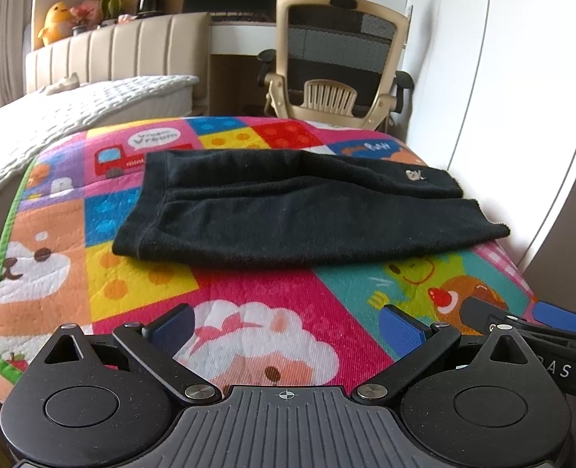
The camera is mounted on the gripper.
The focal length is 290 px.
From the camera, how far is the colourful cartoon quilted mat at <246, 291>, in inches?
9.3
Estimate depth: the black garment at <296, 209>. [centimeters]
31.9
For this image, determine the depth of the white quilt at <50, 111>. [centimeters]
75.6
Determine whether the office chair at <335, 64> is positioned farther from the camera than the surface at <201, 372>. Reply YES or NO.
YES
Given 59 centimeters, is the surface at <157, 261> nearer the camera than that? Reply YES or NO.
YES
